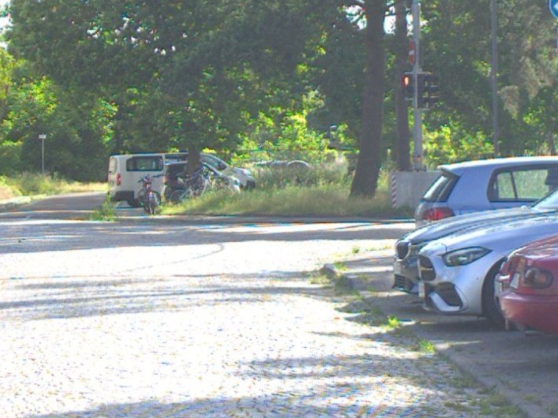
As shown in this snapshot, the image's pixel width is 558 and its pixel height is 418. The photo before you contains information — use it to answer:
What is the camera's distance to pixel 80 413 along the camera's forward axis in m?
16.0

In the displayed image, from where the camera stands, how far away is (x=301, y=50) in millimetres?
74056

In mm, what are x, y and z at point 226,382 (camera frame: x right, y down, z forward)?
(-351, 1154, 18040)

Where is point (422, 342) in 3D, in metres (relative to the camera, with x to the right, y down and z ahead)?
(1.22, 1.13, 23.01)

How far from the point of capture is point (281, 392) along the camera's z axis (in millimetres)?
17510

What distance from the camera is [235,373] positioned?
1903 cm

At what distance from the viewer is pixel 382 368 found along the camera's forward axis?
1974cm

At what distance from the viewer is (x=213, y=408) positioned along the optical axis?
16.3 metres

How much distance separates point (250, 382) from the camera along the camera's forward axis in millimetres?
18325

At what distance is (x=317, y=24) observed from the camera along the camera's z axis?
6984 centimetres

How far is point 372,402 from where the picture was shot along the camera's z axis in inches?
670

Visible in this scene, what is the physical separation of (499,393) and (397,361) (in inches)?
105

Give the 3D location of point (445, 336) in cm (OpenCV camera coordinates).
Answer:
(143, 108, 2324)
